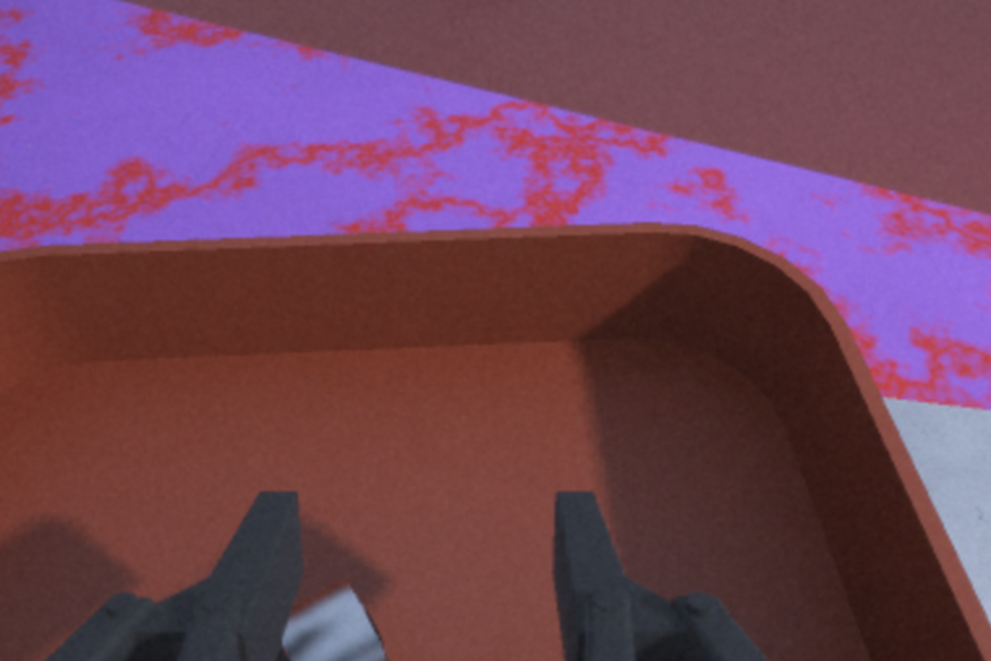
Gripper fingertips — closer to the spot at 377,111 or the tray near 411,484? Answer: the tray near 411,484
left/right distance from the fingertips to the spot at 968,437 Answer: 6 inches right
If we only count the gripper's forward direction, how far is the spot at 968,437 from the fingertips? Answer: 3 inches
